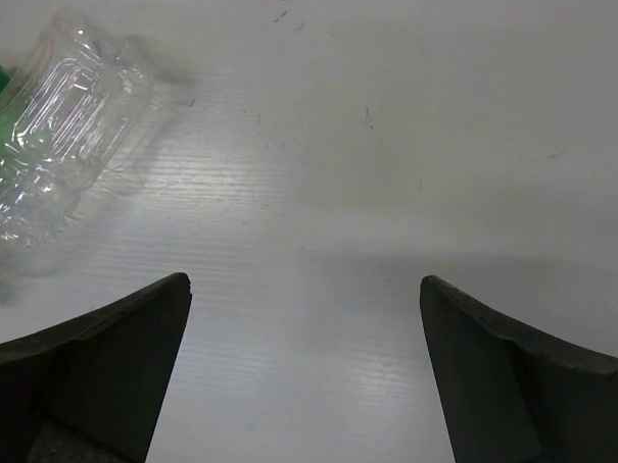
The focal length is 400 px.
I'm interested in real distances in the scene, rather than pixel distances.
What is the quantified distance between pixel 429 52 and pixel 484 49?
0.034 meters

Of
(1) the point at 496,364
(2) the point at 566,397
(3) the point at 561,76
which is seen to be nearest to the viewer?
(2) the point at 566,397

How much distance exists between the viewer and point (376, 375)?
0.269 metres

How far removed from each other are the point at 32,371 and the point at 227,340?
211 mm

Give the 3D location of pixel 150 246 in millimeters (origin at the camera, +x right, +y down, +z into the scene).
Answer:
(-108, 10, 275)

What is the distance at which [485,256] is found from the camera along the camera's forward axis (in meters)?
0.257

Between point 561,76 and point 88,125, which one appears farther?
point 88,125

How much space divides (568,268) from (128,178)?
11.68 inches

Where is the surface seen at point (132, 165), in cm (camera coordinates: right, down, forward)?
(-11.9, -4.4, 27.2)

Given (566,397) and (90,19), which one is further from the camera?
(90,19)

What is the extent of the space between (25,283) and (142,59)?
17.7 centimetres

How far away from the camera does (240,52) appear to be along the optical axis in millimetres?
260

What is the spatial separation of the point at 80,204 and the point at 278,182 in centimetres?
13.8

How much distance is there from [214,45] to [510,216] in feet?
0.726

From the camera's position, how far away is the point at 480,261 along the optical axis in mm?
257

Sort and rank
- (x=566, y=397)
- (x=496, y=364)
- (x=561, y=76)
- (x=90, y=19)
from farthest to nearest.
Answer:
1. (x=90, y=19)
2. (x=561, y=76)
3. (x=496, y=364)
4. (x=566, y=397)

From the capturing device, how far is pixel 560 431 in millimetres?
62

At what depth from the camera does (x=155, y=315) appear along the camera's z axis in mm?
122

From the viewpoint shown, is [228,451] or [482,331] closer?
[482,331]

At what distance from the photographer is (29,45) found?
0.272 meters

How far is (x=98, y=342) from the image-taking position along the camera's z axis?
0.297ft

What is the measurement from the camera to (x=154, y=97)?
0.267 m

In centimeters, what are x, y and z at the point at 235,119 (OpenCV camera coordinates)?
(-4.8, -7.3, 26.3)
